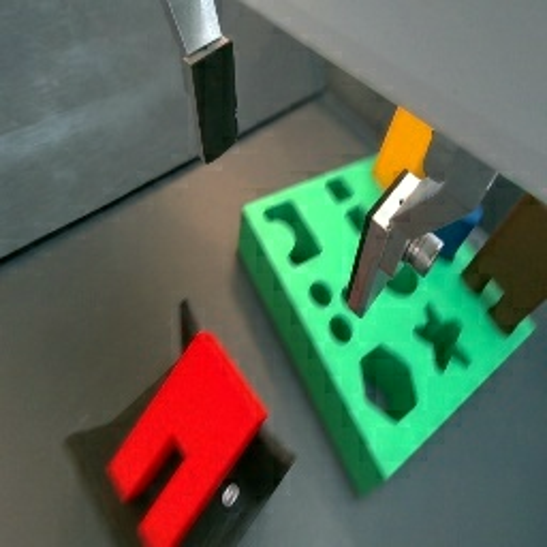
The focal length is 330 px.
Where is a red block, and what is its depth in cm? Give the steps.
Location: (206, 411)
Opposite edges: (143, 415), (227, 473)
Size in pixels = √((227 − 143)² + (473 − 415)²) = 102 px
Actual size ≈ 6.9 cm
Depth = focal length × actual size / size in pixels = 330 × 6.9 / 102 = 22.3 cm
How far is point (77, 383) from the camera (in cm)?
28.5
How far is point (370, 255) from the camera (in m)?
0.127
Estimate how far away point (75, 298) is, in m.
0.321
